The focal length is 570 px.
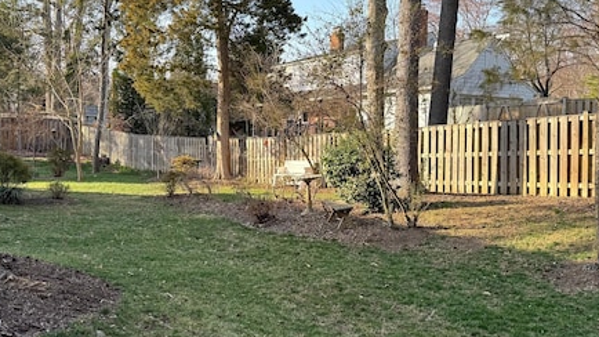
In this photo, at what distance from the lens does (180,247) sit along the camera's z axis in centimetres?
743

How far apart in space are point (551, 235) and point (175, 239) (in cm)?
491

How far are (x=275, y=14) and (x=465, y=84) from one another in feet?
34.0

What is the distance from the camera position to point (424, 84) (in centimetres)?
1707

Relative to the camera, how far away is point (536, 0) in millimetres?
7515

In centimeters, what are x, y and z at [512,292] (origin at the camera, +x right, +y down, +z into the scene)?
(197, 114, 532)

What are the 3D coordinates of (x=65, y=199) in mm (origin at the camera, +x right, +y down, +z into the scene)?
(-5191, 687, 12507)

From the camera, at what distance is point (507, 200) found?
374 inches

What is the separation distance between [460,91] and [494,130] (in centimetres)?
1375

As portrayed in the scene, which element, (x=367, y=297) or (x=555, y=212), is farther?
(x=555, y=212)

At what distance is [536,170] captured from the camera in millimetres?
9654

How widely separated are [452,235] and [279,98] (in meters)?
8.69

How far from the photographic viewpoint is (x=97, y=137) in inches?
859

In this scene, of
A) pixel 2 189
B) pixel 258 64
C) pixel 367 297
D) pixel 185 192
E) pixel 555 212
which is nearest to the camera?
pixel 367 297

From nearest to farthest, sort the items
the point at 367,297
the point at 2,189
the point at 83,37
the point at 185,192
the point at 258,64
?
the point at 367,297, the point at 2,189, the point at 185,192, the point at 258,64, the point at 83,37

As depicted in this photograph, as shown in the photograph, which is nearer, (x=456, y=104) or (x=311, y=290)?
(x=311, y=290)

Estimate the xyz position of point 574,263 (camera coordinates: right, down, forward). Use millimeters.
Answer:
(2824, 968, 5907)

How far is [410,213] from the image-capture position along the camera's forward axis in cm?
853

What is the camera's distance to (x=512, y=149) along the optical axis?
10.0 metres

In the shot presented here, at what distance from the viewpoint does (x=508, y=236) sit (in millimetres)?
7260

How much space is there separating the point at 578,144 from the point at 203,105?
1470cm

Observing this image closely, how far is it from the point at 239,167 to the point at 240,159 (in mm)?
271

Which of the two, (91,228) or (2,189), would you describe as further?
(2,189)
